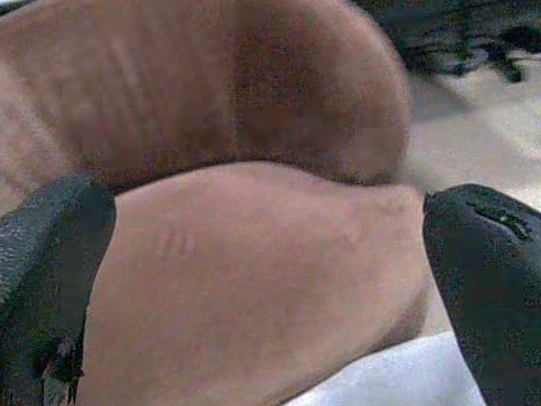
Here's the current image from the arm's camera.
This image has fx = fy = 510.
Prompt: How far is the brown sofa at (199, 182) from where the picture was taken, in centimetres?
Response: around 91.7 centimetres

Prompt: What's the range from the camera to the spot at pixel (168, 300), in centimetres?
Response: around 67.4 centimetres

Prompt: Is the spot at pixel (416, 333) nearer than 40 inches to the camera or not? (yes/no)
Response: yes

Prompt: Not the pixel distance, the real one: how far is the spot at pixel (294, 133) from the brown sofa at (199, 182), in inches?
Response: around 7.6 inches

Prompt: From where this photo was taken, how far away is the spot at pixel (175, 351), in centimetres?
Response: around 62.7 centimetres

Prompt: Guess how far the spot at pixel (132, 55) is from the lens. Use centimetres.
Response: around 87.8 centimetres

